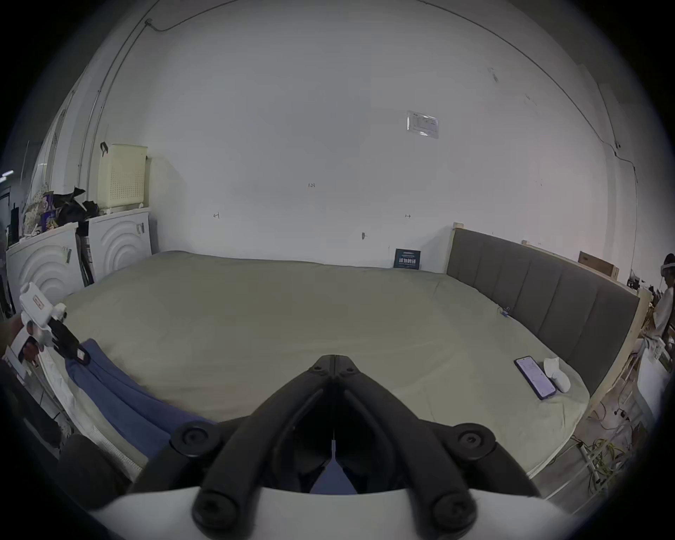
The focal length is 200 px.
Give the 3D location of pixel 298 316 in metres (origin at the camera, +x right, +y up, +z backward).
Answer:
(-0.120, -0.141, -0.598)

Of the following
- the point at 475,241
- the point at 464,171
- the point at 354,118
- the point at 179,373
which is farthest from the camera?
the point at 464,171

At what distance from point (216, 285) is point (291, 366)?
0.544 metres

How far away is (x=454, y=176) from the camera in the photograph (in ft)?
3.552

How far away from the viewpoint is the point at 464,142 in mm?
1002

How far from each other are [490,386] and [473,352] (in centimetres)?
12.6

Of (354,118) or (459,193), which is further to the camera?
(459,193)

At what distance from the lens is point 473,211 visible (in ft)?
3.778

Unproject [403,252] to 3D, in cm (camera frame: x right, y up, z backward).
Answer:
(42.1, 11.3, -123.7)

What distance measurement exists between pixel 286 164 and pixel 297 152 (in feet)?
0.309

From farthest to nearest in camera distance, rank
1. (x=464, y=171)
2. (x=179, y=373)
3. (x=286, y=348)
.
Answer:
(x=464, y=171)
(x=286, y=348)
(x=179, y=373)

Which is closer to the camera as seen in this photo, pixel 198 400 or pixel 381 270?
pixel 198 400

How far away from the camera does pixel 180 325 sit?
1.476ft

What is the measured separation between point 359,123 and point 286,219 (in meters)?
0.749

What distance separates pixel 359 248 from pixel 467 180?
89.5cm

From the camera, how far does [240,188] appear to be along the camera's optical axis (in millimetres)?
1095

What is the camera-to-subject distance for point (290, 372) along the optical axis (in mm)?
381

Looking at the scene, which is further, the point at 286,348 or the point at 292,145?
the point at 292,145

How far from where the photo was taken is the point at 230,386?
1.029ft

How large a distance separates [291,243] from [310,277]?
1.195 ft

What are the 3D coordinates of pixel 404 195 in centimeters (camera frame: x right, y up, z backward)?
(41.3, 45.9, -113.0)

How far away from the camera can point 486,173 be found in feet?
3.482

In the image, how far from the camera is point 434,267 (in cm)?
126.9
